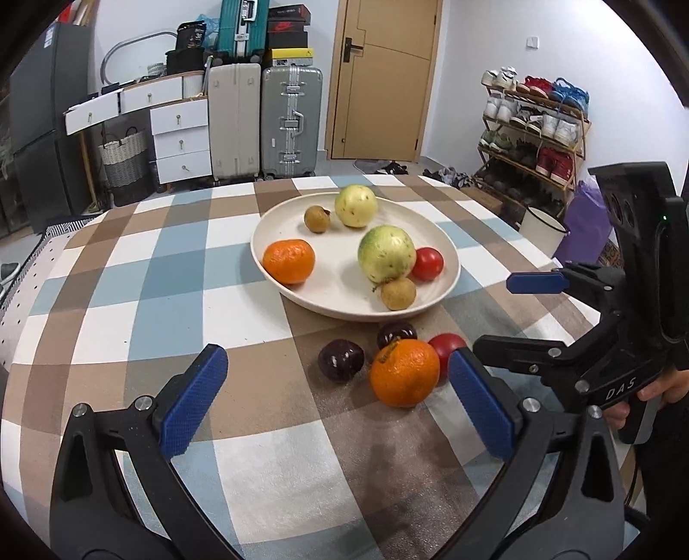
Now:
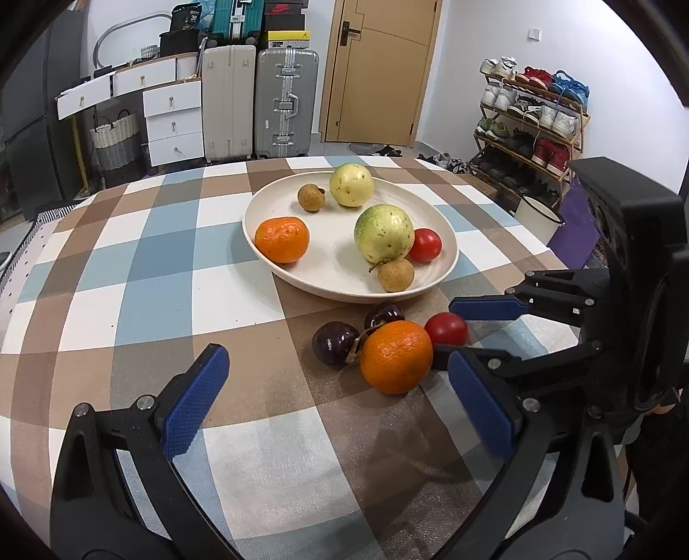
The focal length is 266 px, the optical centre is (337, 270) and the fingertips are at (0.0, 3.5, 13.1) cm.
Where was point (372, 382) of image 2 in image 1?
[375, 396]
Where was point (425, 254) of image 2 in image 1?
[427, 273]
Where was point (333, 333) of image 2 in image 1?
[337, 350]
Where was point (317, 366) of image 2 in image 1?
[322, 381]
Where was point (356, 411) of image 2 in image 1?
[361, 424]
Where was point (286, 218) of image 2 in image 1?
[292, 240]
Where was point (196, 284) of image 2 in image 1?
[207, 304]
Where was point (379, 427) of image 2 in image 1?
[383, 440]
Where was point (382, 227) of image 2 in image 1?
[383, 248]
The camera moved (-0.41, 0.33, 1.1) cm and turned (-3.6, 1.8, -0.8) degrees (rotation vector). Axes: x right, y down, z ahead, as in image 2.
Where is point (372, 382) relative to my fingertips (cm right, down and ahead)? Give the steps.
In image 1: (375, 396)
Lens distortion: small
With the camera's turn undone = (375, 396) rotated by (3.6, -1.8, 0.8) degrees = (364, 376)
Disparity in x = 364 - 372 = -8 px, too small to triangulate
Depth by eye ~ 17.5 cm
Right of the camera ~ 2.5 cm
Down from the camera ~ 7.9 cm
Offset = (right, down, depth) - fingertips = (2.5, 7.9, 17.5) - (0.0, 3.5, 13.1) = (2.5, 4.4, 4.4) cm
Would closing now pinch that exact spot? no
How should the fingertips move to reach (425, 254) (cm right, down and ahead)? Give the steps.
In image 1: (427, 273)
Lens distortion: small
With the camera's turn undone = (427, 273) rotated by (3.6, -1.8, 0.8) degrees = (418, 258)
Disparity in x = 418 - 425 = -7 px, too small to triangulate
Depth by eye ~ 28.5 cm
Right of the camera ~ 9.8 cm
Down from the camera ~ -1.8 cm
Offset = (right, down, depth) - fingertips = (9.8, -1.8, 28.5) - (0.0, 3.5, 13.1) = (9.8, -5.3, 15.4) cm
Would closing now pinch that exact spot? no
